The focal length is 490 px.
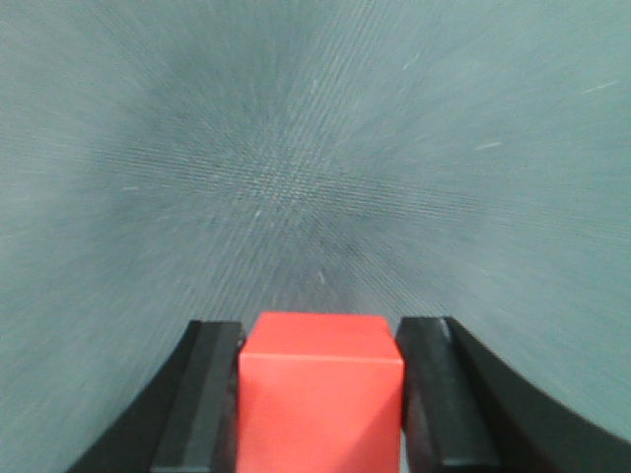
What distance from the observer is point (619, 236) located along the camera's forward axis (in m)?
0.175

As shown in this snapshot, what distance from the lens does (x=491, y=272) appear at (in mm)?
168

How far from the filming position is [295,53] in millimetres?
163

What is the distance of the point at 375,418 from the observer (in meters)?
0.100

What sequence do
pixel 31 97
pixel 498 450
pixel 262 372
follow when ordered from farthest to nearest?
pixel 31 97 > pixel 262 372 > pixel 498 450

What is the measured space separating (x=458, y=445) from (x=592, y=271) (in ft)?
0.400

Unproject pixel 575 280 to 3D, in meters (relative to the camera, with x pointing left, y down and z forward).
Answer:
(-0.091, 0.021, 0.172)

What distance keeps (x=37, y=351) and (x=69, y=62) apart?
8.9 centimetres

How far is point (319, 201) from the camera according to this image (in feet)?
0.528

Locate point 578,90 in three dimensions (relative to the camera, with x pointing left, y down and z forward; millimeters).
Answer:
(-94, -46, 175)

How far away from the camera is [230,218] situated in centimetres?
15.7

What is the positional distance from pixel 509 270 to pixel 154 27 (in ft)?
0.469

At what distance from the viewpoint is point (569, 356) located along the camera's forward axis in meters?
0.170

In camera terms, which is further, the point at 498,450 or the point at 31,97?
the point at 31,97

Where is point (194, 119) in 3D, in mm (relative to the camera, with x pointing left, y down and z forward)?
(39, -32, 158)

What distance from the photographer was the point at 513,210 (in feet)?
0.559

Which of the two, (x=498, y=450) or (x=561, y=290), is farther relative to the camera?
(x=561, y=290)

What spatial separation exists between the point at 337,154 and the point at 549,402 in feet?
0.336

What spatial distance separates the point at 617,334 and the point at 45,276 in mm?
191

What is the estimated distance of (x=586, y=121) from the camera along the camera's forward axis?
175 millimetres

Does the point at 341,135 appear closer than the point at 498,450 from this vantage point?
No

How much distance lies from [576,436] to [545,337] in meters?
0.109

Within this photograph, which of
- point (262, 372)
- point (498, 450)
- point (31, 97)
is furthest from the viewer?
point (31, 97)
